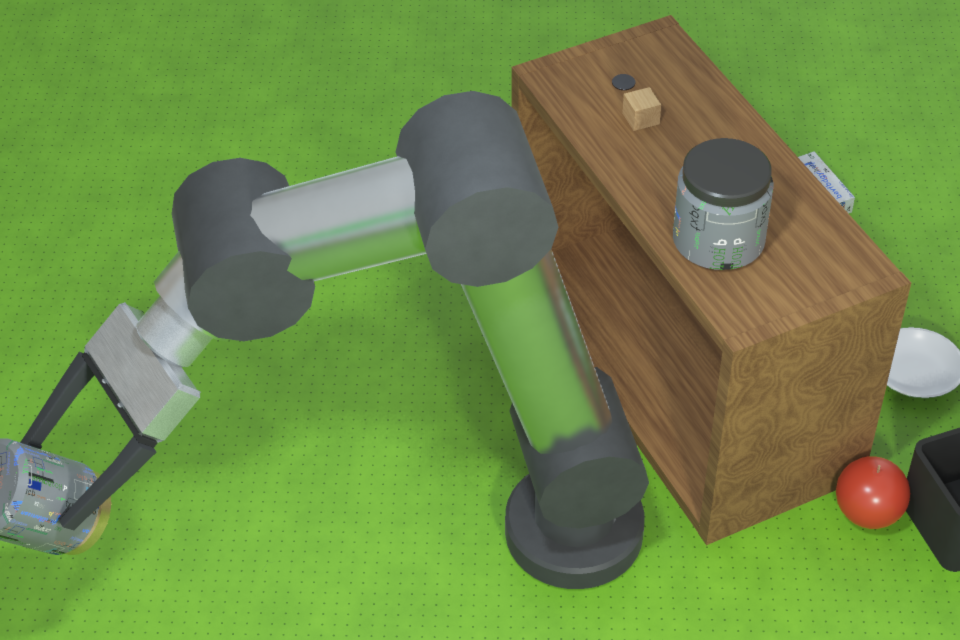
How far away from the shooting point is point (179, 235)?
1557 mm

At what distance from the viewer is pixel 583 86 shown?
187.8 cm

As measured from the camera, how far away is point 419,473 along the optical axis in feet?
6.290

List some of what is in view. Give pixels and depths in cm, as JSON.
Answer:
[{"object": "jar", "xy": [44, 500], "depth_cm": 157.1}, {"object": "block", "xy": [641, 109], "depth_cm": 181.1}]

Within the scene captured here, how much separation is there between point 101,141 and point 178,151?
0.101m

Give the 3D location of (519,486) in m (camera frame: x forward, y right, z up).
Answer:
(1.861, 0.041, -0.171)

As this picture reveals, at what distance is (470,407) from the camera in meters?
1.977

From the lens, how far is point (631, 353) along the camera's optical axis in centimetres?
200.6

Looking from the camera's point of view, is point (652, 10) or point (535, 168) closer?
point (535, 168)

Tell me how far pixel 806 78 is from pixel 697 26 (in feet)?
0.561

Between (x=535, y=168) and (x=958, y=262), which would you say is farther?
(x=958, y=262)

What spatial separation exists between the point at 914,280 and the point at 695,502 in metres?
0.433

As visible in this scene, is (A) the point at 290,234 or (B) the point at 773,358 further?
(B) the point at 773,358

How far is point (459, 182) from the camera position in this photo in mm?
1404

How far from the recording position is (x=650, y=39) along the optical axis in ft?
6.326

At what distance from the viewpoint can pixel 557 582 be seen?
1808 millimetres

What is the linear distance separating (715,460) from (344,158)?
720mm

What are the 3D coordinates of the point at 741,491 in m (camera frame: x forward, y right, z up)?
(1.808, 0.262, -0.171)
